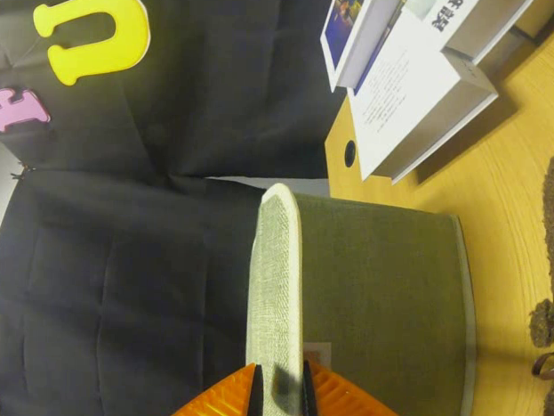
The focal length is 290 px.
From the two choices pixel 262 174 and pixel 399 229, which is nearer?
pixel 399 229

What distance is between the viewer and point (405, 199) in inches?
13.50

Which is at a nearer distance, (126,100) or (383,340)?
(383,340)

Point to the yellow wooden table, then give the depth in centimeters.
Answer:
[506, 209], 17.7 centimeters

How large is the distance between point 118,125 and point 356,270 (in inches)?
35.99

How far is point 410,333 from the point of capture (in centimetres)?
17.3

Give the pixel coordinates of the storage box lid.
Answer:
(275,289)

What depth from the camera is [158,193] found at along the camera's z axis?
1029mm

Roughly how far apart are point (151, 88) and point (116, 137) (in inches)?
12.05

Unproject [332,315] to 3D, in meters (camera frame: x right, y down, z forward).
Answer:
(0.035, 0.077, 0.170)

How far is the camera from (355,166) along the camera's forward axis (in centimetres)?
54.0

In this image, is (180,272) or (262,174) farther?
(262,174)

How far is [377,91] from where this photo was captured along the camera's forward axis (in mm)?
262

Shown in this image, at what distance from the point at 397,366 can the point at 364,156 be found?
232 millimetres

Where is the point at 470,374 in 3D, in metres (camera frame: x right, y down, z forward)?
(0.161, 0.149, 0.162)

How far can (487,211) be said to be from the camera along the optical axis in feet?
0.652

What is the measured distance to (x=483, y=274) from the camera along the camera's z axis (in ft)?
0.631

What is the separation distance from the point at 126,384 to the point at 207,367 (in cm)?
31.0

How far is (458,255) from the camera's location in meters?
0.216
